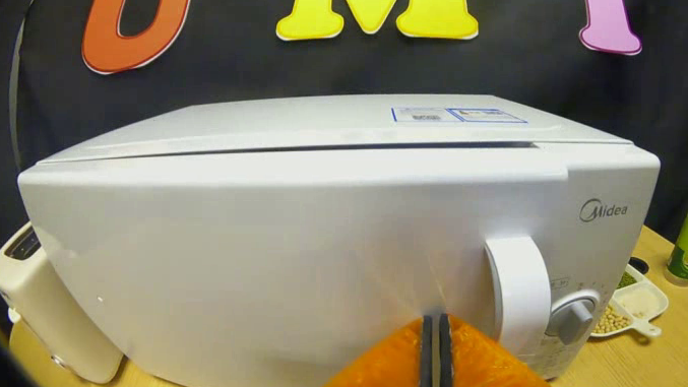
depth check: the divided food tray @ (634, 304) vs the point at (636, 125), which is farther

The point at (636, 125).

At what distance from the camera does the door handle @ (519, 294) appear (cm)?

10.5 centimeters.

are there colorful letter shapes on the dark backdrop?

yes, there are

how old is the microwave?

i can't tell its age from a photo.

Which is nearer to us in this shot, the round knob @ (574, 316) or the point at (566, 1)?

The round knob @ (574, 316).

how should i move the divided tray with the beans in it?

keep it level so nothing spills

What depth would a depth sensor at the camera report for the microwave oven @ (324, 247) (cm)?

12.6 centimeters.

